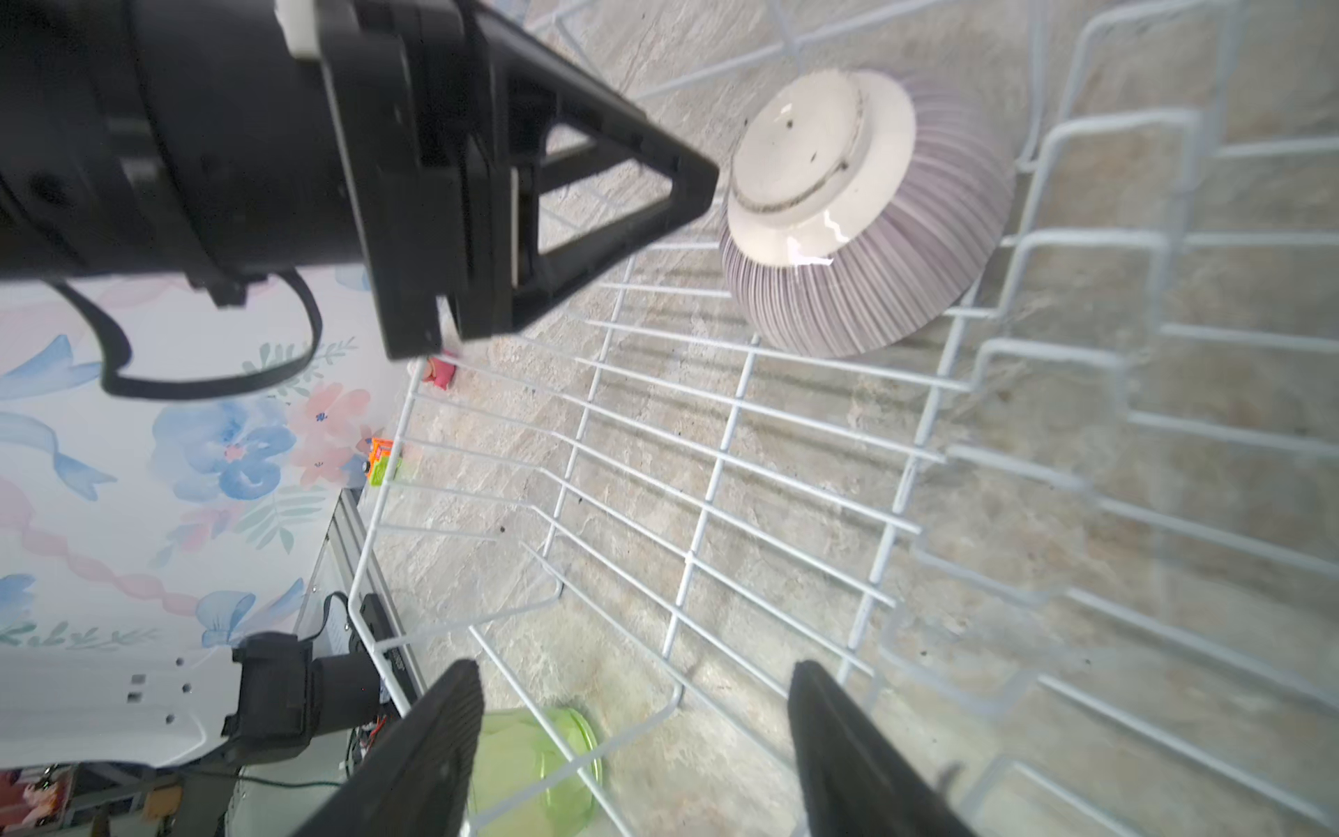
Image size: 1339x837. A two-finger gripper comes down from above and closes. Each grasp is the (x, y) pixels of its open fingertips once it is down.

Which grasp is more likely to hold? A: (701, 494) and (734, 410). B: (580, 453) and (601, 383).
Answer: A

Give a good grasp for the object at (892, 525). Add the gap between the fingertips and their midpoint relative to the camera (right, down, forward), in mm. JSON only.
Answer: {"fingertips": [[708, 484], [726, 423]], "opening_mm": 33, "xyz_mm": [45, 18, 257]}

